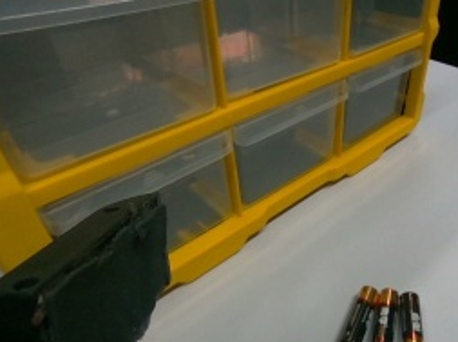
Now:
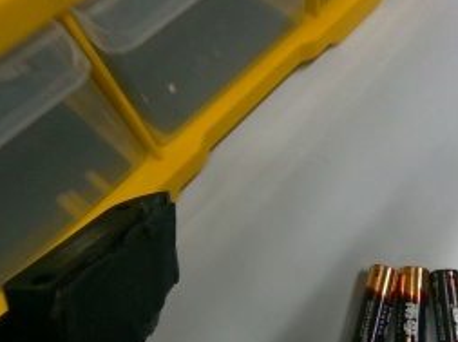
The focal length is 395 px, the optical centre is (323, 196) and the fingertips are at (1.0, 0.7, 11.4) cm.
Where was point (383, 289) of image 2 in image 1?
[368, 298]
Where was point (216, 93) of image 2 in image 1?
[276, 188]
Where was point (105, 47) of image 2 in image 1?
[239, 143]
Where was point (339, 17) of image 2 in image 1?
[353, 158]
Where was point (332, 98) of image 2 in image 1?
[345, 202]
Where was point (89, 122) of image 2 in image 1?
[203, 196]
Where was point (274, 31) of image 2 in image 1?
[313, 162]
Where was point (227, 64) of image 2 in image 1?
[285, 172]
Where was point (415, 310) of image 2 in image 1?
[387, 310]
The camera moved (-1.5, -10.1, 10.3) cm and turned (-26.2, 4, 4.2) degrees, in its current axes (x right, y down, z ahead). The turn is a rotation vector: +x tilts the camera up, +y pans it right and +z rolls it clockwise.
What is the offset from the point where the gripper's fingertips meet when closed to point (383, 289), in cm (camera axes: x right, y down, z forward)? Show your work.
In image 1: (368, 298)
Lens distortion: small
Without the rotation = (368, 298) rotated by (26.2, -4, -4.2) degrees = (340, 112)
Shift in y = 112 - 289 = -177 px
Pixels from centre = 112 - 196 = -84 px
Depth = (focal length · move down - pixels from centre · move ahead) / shift = (395 · (-10.1) - (-84) · 10.3) / (-177) = (-3989.5 - (-865.2)) / (-177) = -3124.3 / (-177) = 17.7 cm
Right of the camera = (x - centre x) · depth / focal length = (383 - 323) · 17.7 / 395 = 2.7 cm
Down from the camera = (y - centre y) · depth / focal length = (289 - 196) · 17.7 / 395 = 4.2 cm
Offset = (right, down, depth) - fingertips = (2.7, 4.2, 17.7) - (1.0, 0.7, 11.4) = (1.7, 3.5, 6.3) cm
Between the fingers? no
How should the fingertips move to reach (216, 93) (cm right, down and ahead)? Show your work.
In image 1: (276, 188)
Lens distortion: small
Without the rotation = (276, 188) rotated by (26.2, -4, -4.2) degrees = (232, -4)
Shift in y = -4 - 93 = -97 px
Pixels from centre = -4 - 196 = -200 px
Depth = (focal length · move down - pixels from centre · move ahead) / shift = (395 · (-10.1) - (-200) · 10.3) / (-97) = (-3989.5 - (-2060)) / (-97) = -1929.5 / (-97) = 19.9 cm
Right of the camera = (x - centre x) · depth / focal length = (216 - 323) · 19.9 / 395 = -5.4 cm
Down from the camera = (y - centre y) · depth / focal length = (93 - 196) · 19.9 / 395 = -5.2 cm
Offset = (right, down, depth) - fingertips = (-5.4, -5.2, 19.9) - (1.0, 0.7, 11.4) = (-6.4, -5.9, 8.5) cm
Between the fingers? no
